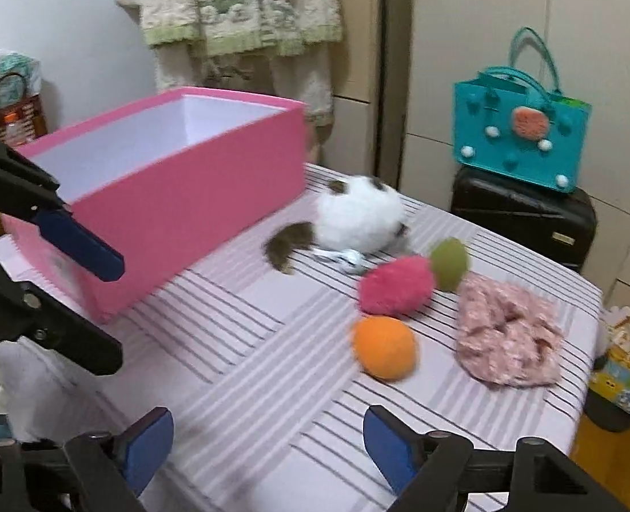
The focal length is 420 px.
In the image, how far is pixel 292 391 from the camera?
0.265m

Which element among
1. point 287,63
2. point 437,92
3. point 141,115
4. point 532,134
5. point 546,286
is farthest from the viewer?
point 287,63

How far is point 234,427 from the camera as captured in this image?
0.782 feet

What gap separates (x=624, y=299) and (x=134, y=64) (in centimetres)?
181.9

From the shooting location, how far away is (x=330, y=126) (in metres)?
1.424

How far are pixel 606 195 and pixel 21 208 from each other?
1.155 m

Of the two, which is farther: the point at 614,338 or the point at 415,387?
the point at 614,338

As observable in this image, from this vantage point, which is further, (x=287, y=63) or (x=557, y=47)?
(x=287, y=63)

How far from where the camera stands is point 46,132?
42.44 inches

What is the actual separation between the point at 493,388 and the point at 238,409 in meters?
0.176

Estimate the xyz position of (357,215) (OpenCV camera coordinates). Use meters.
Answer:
(0.036, -0.035, 0.361)

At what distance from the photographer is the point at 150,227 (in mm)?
316

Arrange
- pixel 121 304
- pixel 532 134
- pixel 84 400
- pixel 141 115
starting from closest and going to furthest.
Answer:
pixel 84 400 < pixel 121 304 < pixel 141 115 < pixel 532 134

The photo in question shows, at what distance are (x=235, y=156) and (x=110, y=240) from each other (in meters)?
0.139

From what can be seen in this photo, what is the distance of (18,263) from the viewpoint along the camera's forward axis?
0.375 m

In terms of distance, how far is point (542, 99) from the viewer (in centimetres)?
75.5

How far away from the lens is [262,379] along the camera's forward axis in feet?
0.888

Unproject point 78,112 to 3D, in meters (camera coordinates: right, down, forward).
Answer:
(-0.836, -0.562, 1.325)

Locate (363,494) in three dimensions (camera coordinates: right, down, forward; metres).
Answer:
(0.030, 0.128, 0.206)

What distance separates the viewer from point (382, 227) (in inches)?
14.33

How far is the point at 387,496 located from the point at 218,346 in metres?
0.158

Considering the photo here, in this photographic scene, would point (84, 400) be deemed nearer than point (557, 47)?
Yes

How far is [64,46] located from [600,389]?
6.605 feet
